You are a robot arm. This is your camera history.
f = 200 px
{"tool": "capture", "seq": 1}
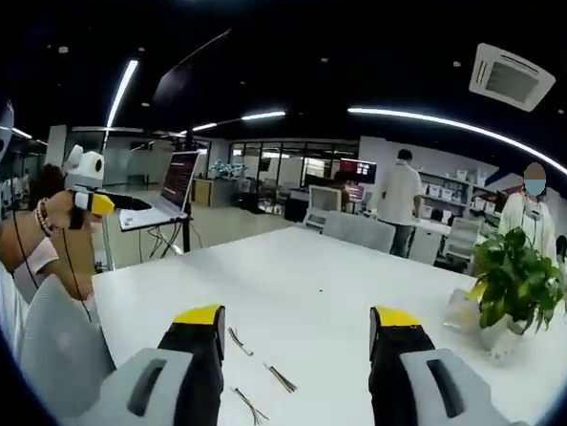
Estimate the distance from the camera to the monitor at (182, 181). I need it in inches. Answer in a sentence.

The estimated depth of the monitor at (182, 181) from the camera is 28.9 in.

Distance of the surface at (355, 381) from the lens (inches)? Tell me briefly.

The depth of the surface at (355, 381) is 10.2 in.

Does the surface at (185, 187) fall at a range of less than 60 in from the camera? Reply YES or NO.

YES

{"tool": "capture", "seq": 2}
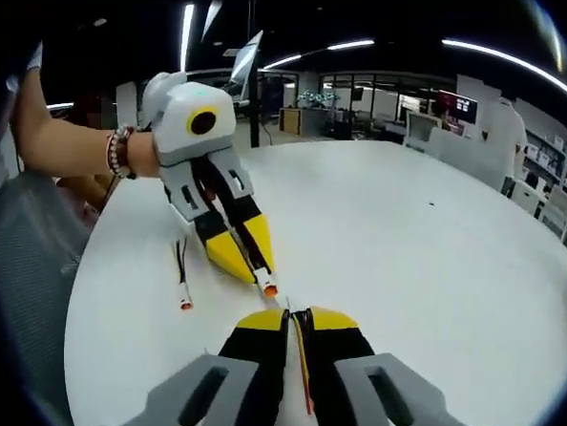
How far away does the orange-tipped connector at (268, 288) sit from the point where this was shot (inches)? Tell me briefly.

The orange-tipped connector at (268, 288) sits 6.3 in from the camera.

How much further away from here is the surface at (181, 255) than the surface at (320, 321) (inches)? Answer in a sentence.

The additional distance from the camera to the surface at (181, 255), beyond the surface at (320, 321), is 4.6 in.

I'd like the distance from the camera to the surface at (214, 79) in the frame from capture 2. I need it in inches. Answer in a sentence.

The surface at (214, 79) in the frame from capture 2 has a depth from the camera of 203.7 in.

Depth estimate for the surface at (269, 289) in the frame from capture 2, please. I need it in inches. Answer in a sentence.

The range from the camera to the surface at (269, 289) in the frame from capture 2 is 6.3 in.

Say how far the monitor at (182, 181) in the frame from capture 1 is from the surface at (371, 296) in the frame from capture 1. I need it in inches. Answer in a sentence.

Between the monitor at (182, 181) in the frame from capture 1 and the surface at (371, 296) in the frame from capture 1, the distance is 32.2 in.

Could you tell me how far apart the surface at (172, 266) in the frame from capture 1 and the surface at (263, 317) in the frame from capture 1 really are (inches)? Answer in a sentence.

The Euclidean distance from the surface at (172, 266) in the frame from capture 1 to the surface at (263, 317) in the frame from capture 1 measures 15.1 in.

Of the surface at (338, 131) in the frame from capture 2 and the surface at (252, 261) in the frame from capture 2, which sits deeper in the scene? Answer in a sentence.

Between the surface at (338, 131) in the frame from capture 2 and the surface at (252, 261) in the frame from capture 2, the one lying at greater depth is the surface at (338, 131) in the frame from capture 2.

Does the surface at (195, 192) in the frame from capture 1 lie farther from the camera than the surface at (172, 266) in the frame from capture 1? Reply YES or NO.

YES

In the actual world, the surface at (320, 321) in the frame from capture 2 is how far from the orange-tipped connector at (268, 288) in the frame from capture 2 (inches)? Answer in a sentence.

The Euclidean distance from the surface at (320, 321) in the frame from capture 2 to the orange-tipped connector at (268, 288) in the frame from capture 2 measures 3.0 in.

